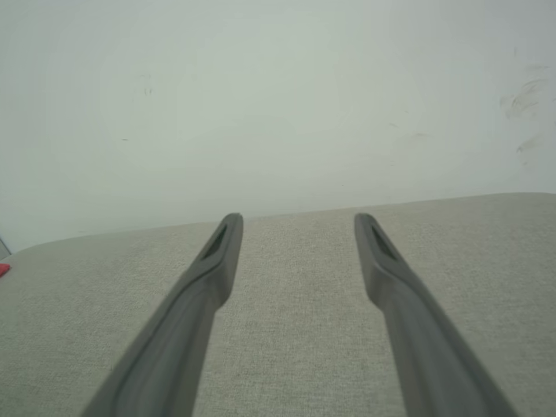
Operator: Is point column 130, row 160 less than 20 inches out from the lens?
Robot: no
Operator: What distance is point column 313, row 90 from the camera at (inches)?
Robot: 22.0 inches
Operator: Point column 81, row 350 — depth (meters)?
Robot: 0.303 meters
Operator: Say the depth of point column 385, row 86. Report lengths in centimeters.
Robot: 53.0 centimeters
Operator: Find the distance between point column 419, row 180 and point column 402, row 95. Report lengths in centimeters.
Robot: 18.4 centimeters
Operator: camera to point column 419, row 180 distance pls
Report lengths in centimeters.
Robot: 59.7 centimeters
